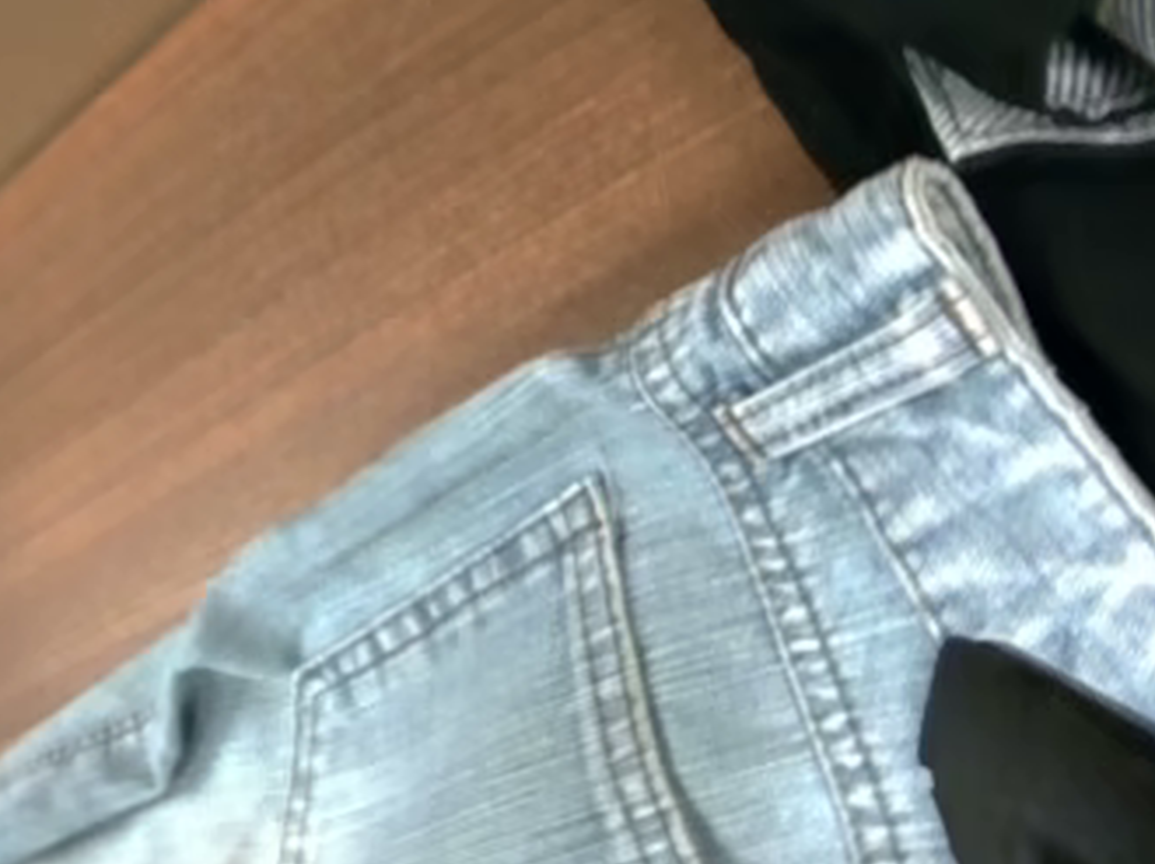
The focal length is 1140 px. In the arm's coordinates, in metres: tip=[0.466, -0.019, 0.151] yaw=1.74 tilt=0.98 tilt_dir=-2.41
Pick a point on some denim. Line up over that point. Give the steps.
Denim: pixel (544, 683)
Going straight down, the gripper lands at: (950, 688)
Offset right in the image ≈ -0.083 m
Offset up in the image ≈ 0.001 m
Image right, in the arm's axes = (cos(yaw), sin(yaw)) = (cos(1.74), sin(1.74)) = (-0.168, 0.986)
Image up, in the arm's axes = (-sin(yaw), cos(yaw)) = (-0.986, -0.168)
Move = offset right × image right + offset up × image up = -0.083 × (-0.168, 0.986) + 0.001 × (-0.986, -0.168) = (0.013, -0.082) m
New position = tip + move = (0.466, -0.019) + (0.013, -0.082) = (0.479, -0.101) m
Distance to move = √(0.013² + (-0.082)²) = 0.083 m
Lined up before the move (within 0.02 m)? 0.083 ≥ 0.02, so no
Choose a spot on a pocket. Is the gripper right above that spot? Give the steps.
Pocket: pixel (481, 781)
Going straight down, the gripper lands at: (950, 688)
Offset right in the image ≈ -0.101 m
Offset up in the image ≈ -0.020 m
Image right, in the arm's axes = (cos(yaw), sin(yaw)) = (cos(1.74), sin(1.74)) = (-0.168, 0.986)
Image up, in the arm's axes = (-sin(yaw), cos(yaw)) = (-0.986, -0.168)
Move = offset right × image right + offset up × image up = -0.101 × (-0.168, 0.986) + (-0.020) × (-0.986, -0.168) = (0.037, -0.096) m
New position = tip + move = (0.466, -0.019) + (0.037, -0.096) = (0.503, -0.115) m
Distance to move = √(0.037² + (-0.096)²) = 0.103 m
Lined up (within 0.02 m)? 0.103 ≥ 0.02, so no
